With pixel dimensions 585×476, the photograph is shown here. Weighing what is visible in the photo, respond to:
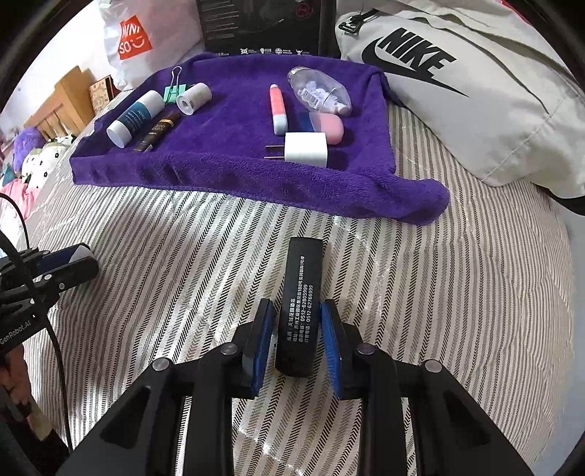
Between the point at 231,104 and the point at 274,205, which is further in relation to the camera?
the point at 231,104

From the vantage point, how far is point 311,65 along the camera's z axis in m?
0.205

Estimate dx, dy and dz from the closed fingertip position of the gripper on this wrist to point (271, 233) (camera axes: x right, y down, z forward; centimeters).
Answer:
(-1.8, -4.7, 1.5)

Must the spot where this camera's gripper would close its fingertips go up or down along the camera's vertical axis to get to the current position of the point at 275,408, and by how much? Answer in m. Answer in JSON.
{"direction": "down", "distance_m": 0.051}

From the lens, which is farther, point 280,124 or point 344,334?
point 280,124

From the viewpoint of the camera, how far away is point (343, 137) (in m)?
0.175

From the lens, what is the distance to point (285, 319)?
0.374ft

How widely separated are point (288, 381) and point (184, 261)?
100 millimetres

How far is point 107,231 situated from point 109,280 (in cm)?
5.0

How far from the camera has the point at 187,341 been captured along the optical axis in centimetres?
11.6

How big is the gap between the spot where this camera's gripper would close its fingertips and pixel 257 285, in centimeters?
2.9

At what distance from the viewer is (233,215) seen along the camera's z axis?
0.151 metres

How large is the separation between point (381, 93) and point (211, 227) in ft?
0.628

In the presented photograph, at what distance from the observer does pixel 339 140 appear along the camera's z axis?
0.163 meters

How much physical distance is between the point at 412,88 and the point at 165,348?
31.2cm

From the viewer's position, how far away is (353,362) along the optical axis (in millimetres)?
73

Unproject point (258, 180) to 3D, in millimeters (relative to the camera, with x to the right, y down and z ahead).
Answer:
(-23, -40, 127)

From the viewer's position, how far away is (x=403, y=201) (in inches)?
4.61

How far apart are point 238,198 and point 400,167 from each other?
13.6 cm

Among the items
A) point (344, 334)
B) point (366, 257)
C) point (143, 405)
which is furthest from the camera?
point (366, 257)

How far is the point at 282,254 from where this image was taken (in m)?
0.139

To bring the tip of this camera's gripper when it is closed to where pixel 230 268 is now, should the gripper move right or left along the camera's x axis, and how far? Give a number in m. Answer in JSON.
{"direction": "left", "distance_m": 0.043}

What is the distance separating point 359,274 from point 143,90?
0.373m

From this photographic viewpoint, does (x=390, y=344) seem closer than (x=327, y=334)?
No

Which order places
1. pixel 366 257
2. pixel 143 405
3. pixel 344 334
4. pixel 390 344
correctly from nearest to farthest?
pixel 143 405 → pixel 344 334 → pixel 390 344 → pixel 366 257

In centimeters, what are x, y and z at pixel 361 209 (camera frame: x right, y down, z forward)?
(3.8, -2.4, 13.0)

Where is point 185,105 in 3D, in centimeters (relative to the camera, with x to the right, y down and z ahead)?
(-12.3, -15.9, 18.9)
